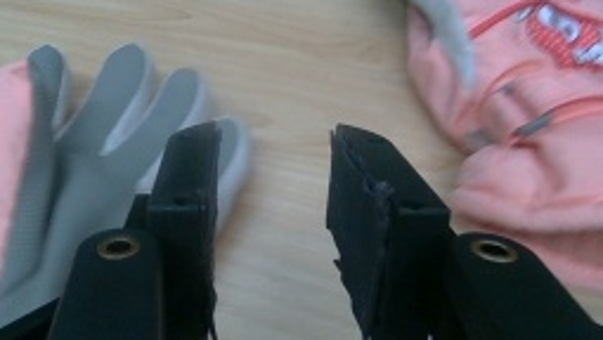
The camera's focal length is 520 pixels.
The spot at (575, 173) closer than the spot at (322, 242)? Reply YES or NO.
YES.

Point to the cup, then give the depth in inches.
Not visible.

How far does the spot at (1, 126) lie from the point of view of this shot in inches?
6.5 in.

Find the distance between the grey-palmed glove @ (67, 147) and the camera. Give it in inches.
7.6 in.

